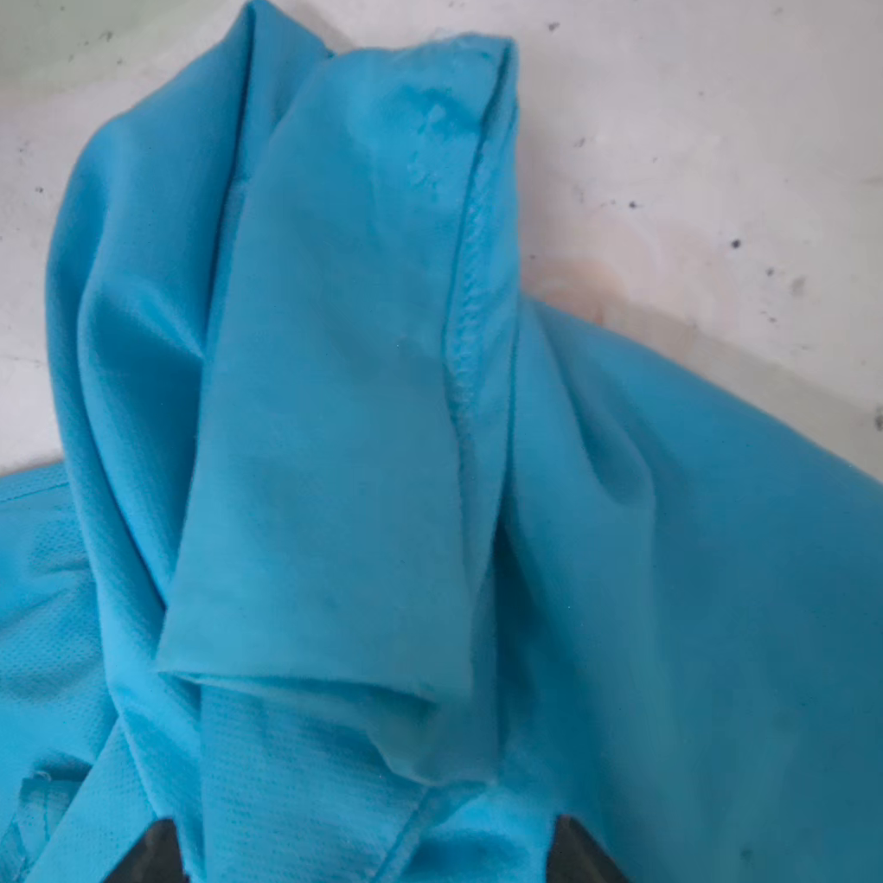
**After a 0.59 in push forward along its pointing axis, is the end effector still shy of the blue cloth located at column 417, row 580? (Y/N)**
Y

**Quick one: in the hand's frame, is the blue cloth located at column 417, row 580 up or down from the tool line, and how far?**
up by 1.1 in

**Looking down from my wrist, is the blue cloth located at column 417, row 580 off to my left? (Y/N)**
N

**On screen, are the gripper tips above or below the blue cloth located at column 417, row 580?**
below

